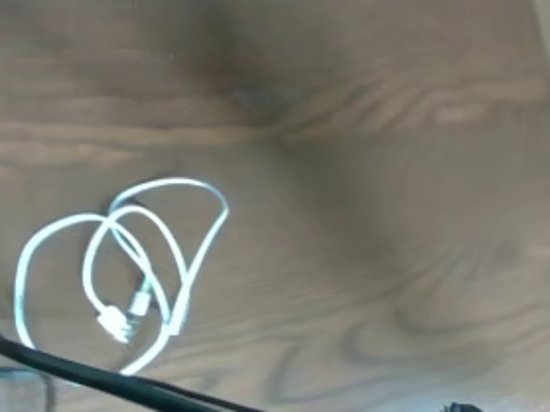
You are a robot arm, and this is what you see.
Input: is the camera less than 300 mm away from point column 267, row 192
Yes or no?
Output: No
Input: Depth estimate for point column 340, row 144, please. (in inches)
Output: Estimated at 25.0 in.
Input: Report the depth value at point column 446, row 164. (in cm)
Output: I'd estimate 73.1 cm.
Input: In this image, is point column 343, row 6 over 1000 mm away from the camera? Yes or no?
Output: No
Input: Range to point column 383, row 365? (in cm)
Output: Depth: 62.0 cm.
